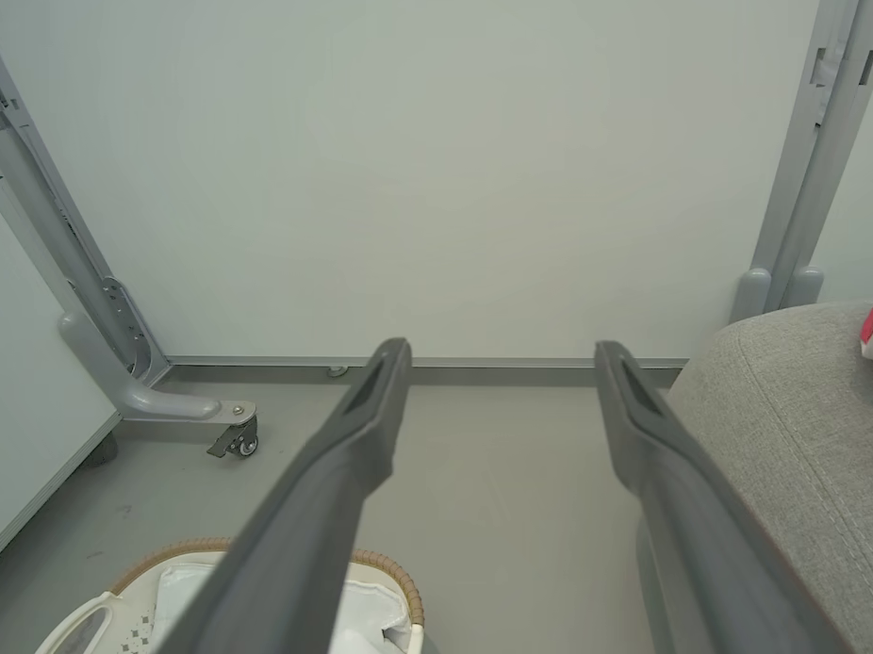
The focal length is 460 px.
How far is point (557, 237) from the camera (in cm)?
61.7
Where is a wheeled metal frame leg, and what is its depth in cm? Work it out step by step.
Position in the image: (140, 402)
Opposite edges: (73, 350), (256, 446)
Size in the image = sqrt((256 - 73)^2 + (446 - 350)^2) = 207 px
Actual size ≈ 27.8 cm
Distance = focal length * actual size / size in the image = 460 * 27.8 / 207 = 61.8 cm
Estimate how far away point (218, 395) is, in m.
0.826
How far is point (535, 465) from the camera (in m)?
0.655
